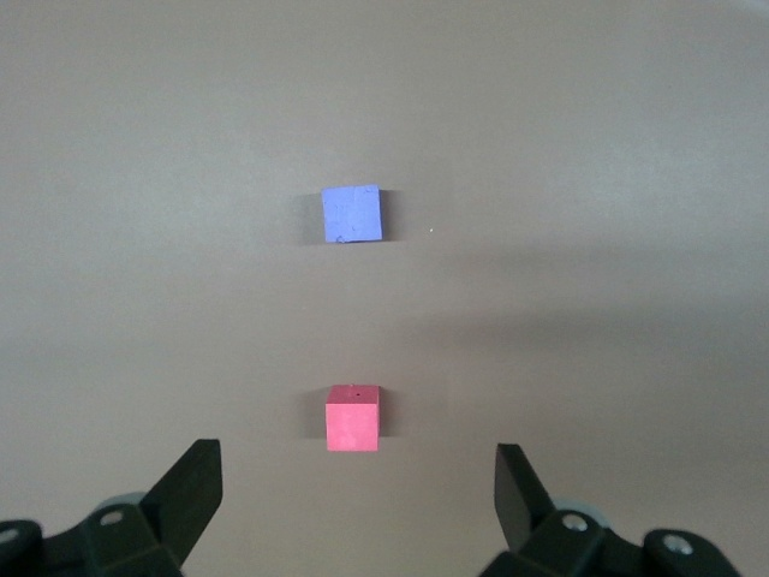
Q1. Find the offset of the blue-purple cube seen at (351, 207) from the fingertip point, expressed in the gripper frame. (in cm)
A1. To get to the blue-purple cube seen at (351, 207): 3.0 cm left, 12.5 cm up and 35.2 cm forward.

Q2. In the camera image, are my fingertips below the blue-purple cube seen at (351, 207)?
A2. Yes.

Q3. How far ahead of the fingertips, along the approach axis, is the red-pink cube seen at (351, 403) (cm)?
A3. 37.1 cm in the pointing direction.

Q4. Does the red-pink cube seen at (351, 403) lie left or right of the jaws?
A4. Hmm, left.

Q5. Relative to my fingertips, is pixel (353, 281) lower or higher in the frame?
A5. In the frame, pixel (353, 281) appears higher than the fingertips.

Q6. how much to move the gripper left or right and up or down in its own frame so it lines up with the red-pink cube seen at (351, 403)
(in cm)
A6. The sideways and vertical offset from the gripper's axis to the red-pink cube seen at (351, 403) is 3.3 cm left and 9.8 cm down.

